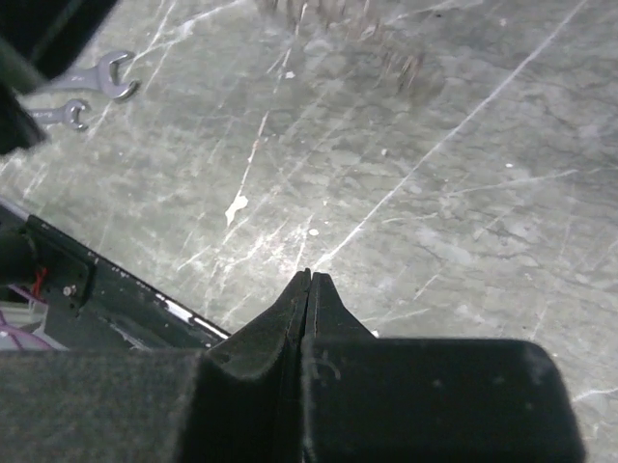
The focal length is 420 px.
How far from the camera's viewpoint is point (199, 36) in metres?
0.41

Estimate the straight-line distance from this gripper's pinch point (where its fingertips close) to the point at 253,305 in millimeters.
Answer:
276

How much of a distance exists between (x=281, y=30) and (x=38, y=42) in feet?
0.91

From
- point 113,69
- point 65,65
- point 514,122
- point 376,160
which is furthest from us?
point 113,69

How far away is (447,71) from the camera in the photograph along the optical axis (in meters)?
0.33

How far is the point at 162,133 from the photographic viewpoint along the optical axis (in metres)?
0.43

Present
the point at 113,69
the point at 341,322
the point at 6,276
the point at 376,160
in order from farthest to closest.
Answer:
the point at 6,276
the point at 113,69
the point at 376,160
the point at 341,322

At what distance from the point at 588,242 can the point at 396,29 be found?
0.22 meters

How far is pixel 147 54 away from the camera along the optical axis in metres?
0.43

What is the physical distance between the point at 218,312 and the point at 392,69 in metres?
0.28

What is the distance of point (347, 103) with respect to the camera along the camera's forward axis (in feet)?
1.17

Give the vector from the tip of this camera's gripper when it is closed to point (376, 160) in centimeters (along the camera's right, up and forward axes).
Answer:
(5.5, 7.8, 20.4)

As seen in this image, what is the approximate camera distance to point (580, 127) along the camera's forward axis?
0.965 feet

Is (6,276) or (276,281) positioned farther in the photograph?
(6,276)

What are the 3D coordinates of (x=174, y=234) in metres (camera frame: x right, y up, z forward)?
(-0.139, -0.003, 0.440)

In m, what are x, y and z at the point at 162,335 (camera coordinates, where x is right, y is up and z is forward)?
(-0.157, -0.111, 0.457)

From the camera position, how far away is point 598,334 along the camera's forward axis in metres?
0.30

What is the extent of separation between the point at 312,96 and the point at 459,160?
138 mm

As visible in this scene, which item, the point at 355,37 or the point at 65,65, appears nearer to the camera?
the point at 65,65

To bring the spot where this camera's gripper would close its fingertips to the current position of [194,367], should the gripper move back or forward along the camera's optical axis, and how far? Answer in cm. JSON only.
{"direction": "back", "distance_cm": 11.6}

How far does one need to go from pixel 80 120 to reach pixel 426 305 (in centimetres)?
41.5

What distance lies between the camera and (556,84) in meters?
0.30

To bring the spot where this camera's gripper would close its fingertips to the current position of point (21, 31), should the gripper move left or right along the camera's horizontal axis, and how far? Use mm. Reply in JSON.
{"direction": "left", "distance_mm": 85}

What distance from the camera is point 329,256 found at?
0.38 m

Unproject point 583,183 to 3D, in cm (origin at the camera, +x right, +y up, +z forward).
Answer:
(20.3, 3.5, 29.7)

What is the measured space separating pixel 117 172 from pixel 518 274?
40.8 centimetres

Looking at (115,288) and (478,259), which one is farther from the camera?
(115,288)
